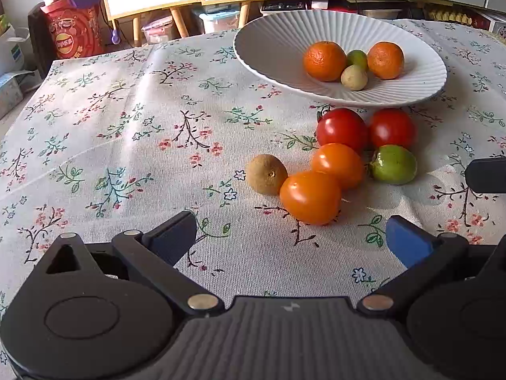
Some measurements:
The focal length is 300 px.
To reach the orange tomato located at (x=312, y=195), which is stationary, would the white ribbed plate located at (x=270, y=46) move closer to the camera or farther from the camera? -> closer
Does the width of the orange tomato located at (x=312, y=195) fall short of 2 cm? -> no
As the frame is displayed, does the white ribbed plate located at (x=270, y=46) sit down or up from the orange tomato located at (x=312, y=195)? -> up
